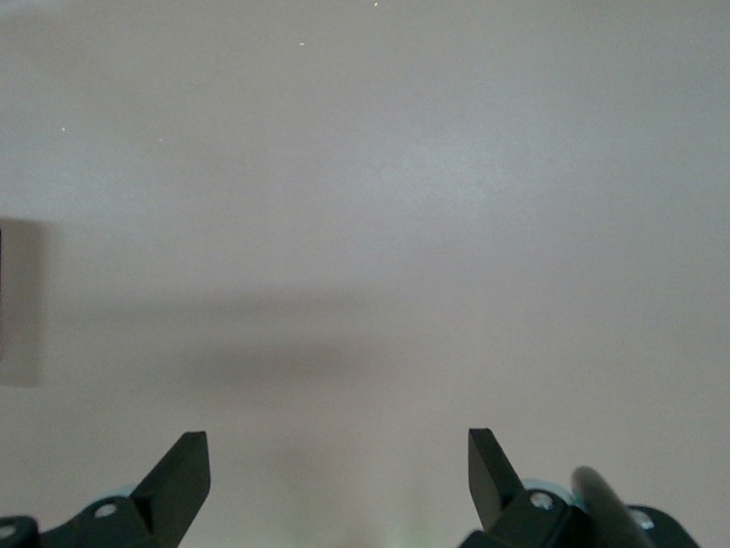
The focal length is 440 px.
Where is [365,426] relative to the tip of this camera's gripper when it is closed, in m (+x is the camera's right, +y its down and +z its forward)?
(0.007, 0.170, 0.510)

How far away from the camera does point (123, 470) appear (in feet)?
2.277

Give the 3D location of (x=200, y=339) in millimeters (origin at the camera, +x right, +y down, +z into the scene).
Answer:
(-253, 96, 665)

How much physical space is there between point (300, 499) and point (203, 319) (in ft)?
1.054

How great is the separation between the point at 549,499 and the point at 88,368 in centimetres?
75.0

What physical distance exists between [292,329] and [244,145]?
27.5 centimetres

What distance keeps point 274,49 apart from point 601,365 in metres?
0.658

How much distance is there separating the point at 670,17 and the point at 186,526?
0.780m

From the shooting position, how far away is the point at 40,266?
0.658 meters

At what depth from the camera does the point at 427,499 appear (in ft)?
2.252

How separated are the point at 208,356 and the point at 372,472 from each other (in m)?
0.309

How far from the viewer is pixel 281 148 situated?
0.629 meters

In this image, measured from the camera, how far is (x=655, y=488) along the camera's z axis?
0.672 m

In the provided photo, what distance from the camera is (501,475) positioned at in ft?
0.387

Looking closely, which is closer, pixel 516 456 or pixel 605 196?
pixel 605 196

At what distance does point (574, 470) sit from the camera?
2.111ft

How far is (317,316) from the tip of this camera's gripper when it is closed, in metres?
0.496

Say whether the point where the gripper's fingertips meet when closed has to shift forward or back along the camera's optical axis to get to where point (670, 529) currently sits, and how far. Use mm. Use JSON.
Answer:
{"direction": "back", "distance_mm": 71}

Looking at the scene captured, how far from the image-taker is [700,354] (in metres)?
0.646

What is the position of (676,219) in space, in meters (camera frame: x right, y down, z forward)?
(0.441, -0.080, 0.624)

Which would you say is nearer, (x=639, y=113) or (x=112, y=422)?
(x=639, y=113)

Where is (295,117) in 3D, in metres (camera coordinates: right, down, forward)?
(-0.102, -0.224, 0.623)

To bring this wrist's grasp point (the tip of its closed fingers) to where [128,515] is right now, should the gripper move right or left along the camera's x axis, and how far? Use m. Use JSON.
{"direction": "left", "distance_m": 0.046}

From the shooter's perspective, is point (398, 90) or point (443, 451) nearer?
point (398, 90)

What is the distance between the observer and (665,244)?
62.9 cm
